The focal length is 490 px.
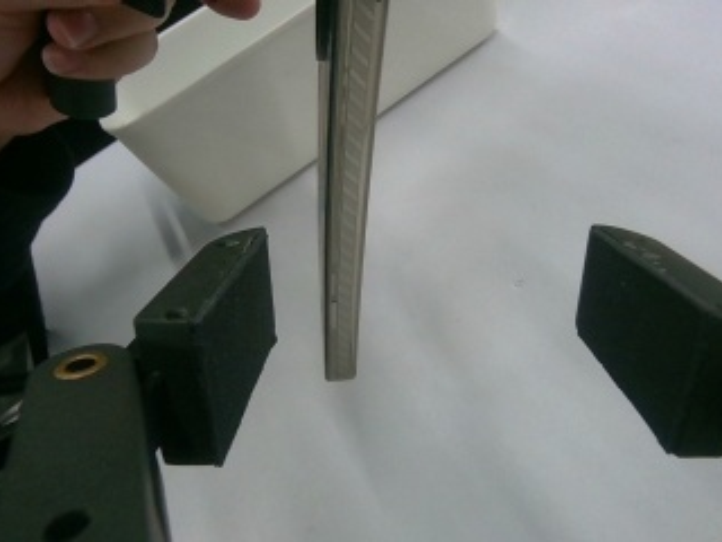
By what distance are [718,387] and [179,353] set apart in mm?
80

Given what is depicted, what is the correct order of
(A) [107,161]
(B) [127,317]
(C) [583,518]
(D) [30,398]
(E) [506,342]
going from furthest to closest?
(A) [107,161] → (B) [127,317] → (E) [506,342] → (C) [583,518] → (D) [30,398]

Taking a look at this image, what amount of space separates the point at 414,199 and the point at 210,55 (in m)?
0.193

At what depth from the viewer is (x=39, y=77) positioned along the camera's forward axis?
0.650 feet

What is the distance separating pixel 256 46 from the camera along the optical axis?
281mm

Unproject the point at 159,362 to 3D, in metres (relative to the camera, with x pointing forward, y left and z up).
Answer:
(0.074, 0.030, -0.013)

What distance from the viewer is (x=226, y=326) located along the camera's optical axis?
8.2 centimetres

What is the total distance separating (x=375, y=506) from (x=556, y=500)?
0.235 ft

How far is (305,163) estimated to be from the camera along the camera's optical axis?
34.8cm

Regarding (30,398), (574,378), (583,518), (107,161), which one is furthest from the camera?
(107,161)

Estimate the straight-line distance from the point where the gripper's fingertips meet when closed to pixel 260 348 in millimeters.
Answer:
39

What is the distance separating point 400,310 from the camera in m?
0.255

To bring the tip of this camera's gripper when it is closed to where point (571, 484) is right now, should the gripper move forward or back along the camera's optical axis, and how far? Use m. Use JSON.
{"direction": "forward", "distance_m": 0.067}

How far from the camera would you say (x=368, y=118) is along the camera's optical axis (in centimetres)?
11.6

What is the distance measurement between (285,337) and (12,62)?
0.166 meters

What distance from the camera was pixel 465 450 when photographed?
20.0cm

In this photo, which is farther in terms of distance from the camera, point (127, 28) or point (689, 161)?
point (689, 161)

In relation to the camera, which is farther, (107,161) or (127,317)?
(107,161)

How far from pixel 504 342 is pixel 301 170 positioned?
20.0 centimetres

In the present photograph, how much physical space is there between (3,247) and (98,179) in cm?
23.4

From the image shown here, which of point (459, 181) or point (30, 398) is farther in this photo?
point (459, 181)

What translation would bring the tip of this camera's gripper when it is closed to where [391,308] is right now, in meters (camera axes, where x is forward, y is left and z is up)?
(0.147, 0.000, -0.013)

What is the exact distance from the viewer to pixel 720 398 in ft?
0.230

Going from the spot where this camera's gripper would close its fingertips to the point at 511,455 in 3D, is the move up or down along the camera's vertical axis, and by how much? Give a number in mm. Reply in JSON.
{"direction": "down", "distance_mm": 67}

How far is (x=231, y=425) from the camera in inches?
3.29

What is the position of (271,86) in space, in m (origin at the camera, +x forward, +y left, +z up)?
(0.300, 0.053, 0.111)

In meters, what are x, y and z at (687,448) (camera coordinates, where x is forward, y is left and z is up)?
(0.074, -0.052, -0.028)
